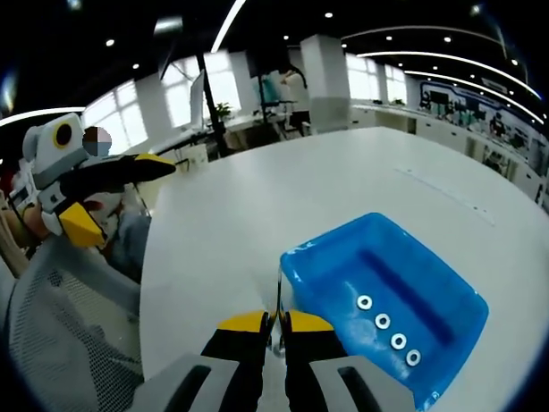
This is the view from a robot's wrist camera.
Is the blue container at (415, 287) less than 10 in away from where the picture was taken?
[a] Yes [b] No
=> [a]
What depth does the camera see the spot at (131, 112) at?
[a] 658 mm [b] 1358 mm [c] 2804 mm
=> [c]
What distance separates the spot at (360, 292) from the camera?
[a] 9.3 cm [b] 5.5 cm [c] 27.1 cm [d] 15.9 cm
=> [d]
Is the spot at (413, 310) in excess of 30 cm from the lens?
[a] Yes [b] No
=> [b]
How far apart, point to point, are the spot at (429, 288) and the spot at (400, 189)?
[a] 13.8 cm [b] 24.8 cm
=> [b]
